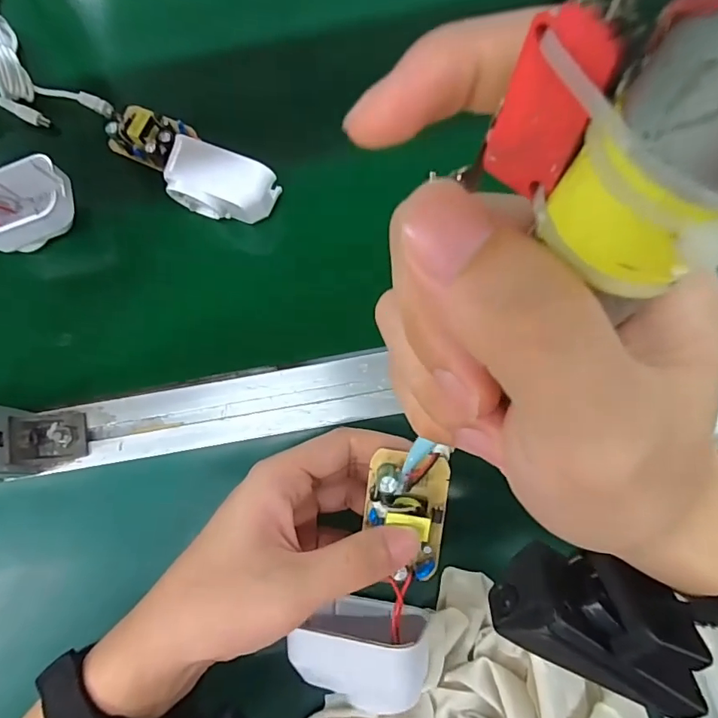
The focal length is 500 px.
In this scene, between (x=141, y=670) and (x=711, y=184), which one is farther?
(x=141, y=670)

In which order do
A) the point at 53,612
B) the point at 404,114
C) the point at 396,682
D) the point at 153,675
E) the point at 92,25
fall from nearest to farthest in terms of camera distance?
the point at 404,114 → the point at 153,675 → the point at 396,682 → the point at 53,612 → the point at 92,25

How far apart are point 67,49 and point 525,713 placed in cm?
66.1

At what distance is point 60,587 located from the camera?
1.003ft

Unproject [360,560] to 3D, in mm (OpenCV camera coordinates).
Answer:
(0, 84, 208)

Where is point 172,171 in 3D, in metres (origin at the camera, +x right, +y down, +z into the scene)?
(-0.120, -0.119, 0.313)

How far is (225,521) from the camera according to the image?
0.716ft

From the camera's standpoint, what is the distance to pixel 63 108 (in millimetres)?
359

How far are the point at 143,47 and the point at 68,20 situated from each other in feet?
0.253

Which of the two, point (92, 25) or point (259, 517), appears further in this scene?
point (92, 25)

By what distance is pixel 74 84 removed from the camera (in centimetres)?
51.6

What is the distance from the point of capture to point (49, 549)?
30.7 centimetres

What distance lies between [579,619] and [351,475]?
128 millimetres

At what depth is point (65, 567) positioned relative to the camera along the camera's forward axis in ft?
1.014

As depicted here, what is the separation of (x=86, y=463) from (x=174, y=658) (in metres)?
0.156

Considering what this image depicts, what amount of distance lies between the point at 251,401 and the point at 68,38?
44.8 centimetres

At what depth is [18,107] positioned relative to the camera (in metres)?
0.360

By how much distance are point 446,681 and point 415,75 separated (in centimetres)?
27.0

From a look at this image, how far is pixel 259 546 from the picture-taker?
0.691ft

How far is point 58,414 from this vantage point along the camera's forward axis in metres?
0.308

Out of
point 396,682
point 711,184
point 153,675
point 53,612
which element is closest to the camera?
point 711,184

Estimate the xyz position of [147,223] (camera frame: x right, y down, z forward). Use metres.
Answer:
(-0.172, -0.109, 0.396)

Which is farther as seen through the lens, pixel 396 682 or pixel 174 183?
pixel 174 183
